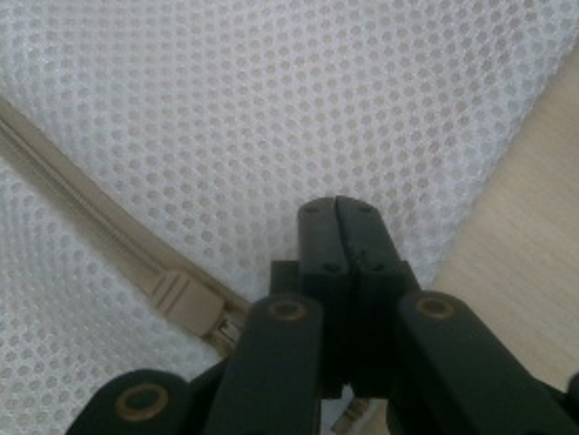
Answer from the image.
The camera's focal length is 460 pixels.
The point at (168, 59) lies at roughly 106 millimetres from the camera.
The point at (357, 7) sits 101 millimetres from the camera.
The 3D distance between the point at (288, 343) and the point at (1, 179) comes to 83 millimetres.
